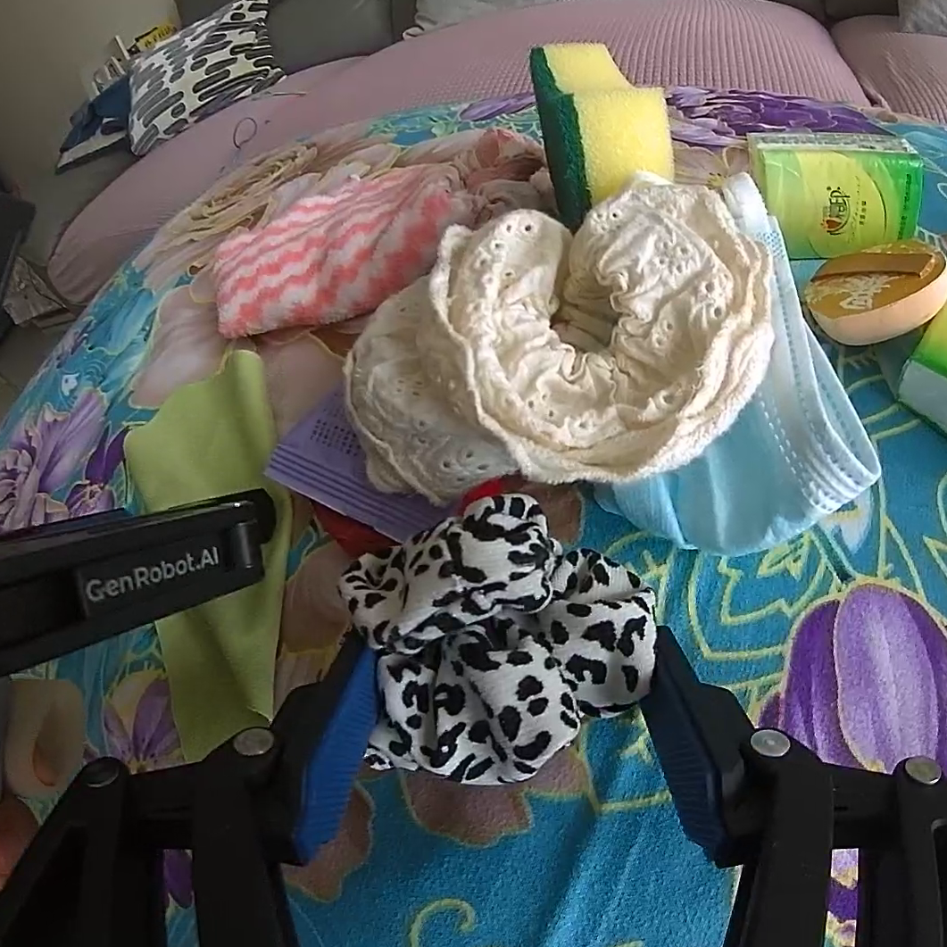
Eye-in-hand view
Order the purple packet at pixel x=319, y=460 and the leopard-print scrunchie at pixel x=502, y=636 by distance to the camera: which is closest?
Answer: The leopard-print scrunchie
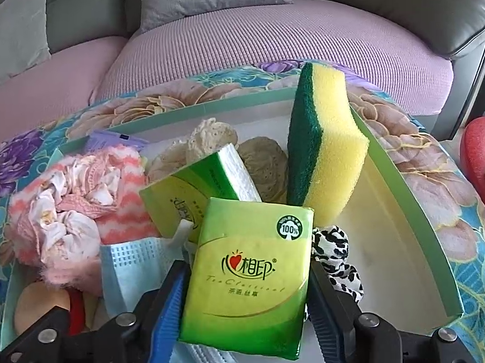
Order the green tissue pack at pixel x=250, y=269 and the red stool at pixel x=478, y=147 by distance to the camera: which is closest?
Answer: The green tissue pack
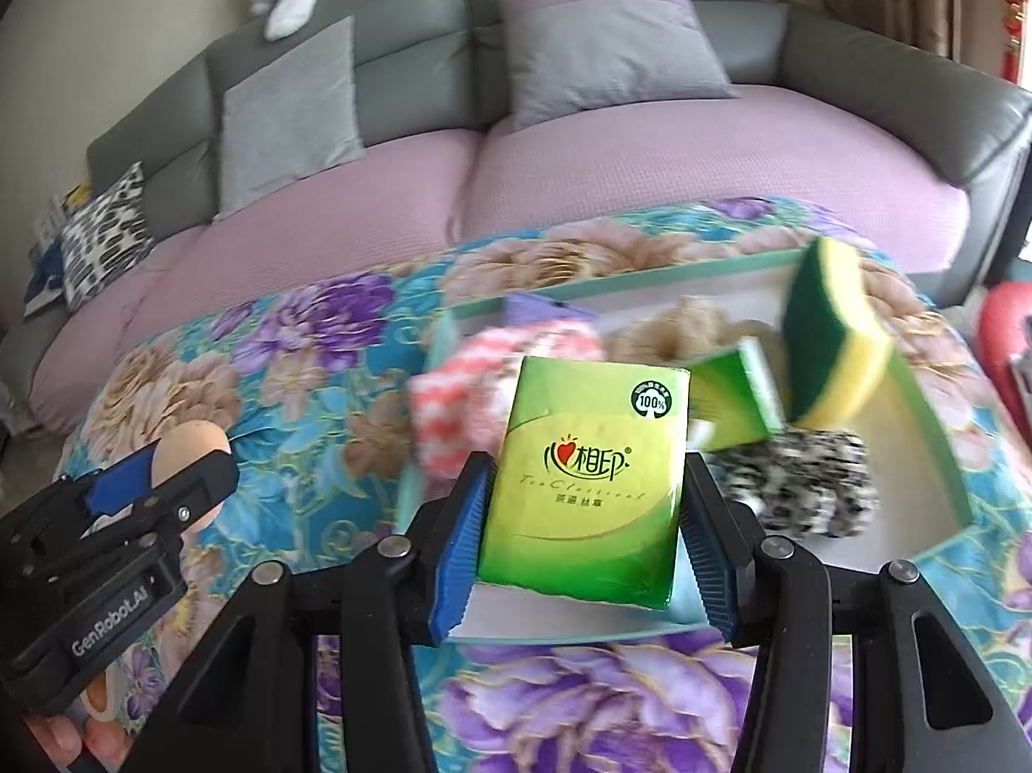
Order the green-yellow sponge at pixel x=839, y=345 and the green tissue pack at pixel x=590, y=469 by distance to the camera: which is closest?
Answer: The green tissue pack
